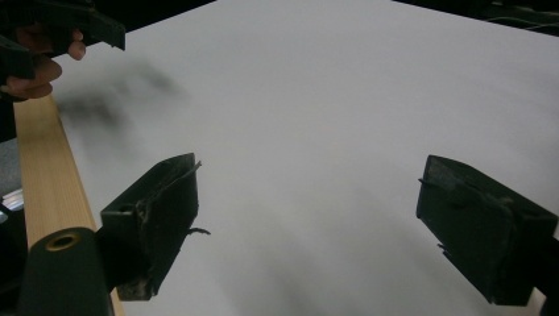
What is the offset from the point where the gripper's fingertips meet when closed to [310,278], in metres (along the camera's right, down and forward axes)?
(0.011, 0.068, 0.063)

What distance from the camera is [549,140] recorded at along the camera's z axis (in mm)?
226

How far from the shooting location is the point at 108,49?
46.6cm

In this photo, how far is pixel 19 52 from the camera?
204 millimetres

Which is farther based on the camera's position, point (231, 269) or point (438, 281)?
point (231, 269)

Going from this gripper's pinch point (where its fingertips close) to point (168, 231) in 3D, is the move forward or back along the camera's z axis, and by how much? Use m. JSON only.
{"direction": "back", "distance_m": 0.039}

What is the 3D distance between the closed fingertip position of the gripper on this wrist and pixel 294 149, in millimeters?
143

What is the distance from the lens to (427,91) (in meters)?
0.29

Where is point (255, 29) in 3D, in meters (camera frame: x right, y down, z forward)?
(-0.037, -0.200, 0.446)

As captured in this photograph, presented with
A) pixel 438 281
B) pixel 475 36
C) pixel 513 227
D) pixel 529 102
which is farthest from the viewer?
pixel 475 36

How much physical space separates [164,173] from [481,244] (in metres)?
0.08

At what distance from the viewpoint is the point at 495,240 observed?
66 millimetres

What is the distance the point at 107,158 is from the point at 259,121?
152mm

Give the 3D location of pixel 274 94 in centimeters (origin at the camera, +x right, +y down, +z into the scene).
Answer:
(-0.4, -7.0, 31.9)

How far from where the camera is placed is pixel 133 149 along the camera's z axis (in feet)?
0.93

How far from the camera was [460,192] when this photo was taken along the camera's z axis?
0.250 feet

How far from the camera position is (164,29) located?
0.49 m

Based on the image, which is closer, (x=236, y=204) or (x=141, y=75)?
(x=236, y=204)

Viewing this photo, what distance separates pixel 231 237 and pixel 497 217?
16.6 centimetres

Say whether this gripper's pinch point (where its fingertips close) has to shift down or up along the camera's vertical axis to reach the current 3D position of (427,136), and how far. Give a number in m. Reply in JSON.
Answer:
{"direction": "up", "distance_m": 0.025}

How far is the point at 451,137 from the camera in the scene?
0.789 feet

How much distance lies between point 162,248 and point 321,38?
387 mm

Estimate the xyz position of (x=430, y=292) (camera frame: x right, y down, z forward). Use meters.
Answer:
(0.086, 0.077, 0.161)

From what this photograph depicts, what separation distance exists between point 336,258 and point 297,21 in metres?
0.39

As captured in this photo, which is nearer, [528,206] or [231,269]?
[528,206]

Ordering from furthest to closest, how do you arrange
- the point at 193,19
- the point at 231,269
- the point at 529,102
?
the point at 193,19 → the point at 529,102 → the point at 231,269

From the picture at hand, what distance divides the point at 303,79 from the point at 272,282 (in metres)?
0.23
